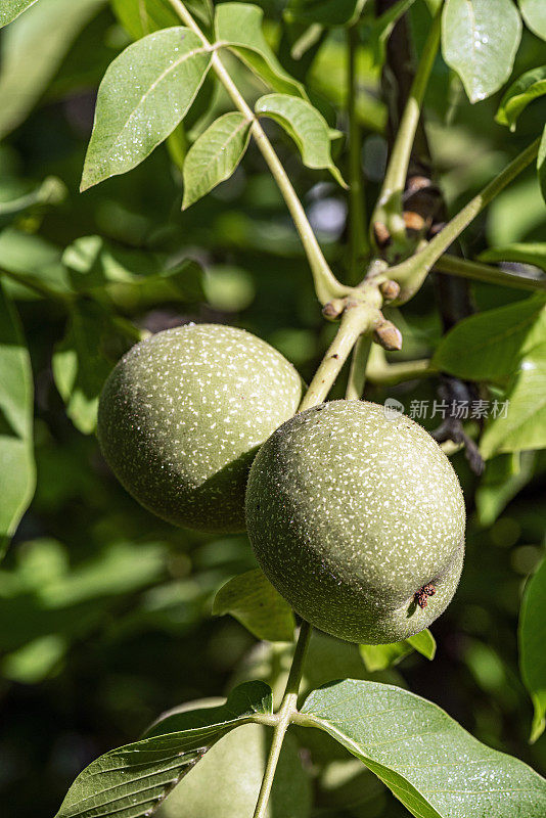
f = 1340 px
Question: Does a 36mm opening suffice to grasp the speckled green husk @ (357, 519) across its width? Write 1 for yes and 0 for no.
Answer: 0

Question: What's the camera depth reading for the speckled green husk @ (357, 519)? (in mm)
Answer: 256

